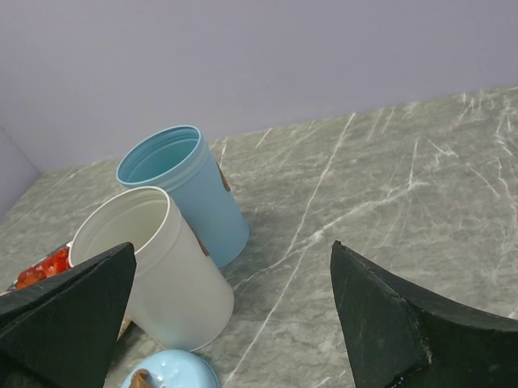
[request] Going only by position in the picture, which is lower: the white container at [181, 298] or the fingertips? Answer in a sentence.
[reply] The white container at [181, 298] is lower in the picture.
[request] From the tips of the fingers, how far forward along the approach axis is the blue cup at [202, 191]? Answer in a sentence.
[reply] Along where the gripper points, the separation between its tips and the blue cup at [202, 191] is 18.3cm.
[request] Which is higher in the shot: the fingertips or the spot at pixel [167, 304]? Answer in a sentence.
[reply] In the shot, the fingertips appear higher than the spot at pixel [167, 304].
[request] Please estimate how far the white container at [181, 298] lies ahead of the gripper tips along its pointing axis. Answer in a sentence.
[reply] The approach-axis offset between the TCP and the white container at [181, 298] is 6.4cm.
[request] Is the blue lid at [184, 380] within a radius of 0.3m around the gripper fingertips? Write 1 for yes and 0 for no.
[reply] 1
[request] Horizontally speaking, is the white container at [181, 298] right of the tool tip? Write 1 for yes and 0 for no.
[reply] 0
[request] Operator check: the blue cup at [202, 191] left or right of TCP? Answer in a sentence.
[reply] To line up with the blue cup at [202, 191], the gripper must shift left.
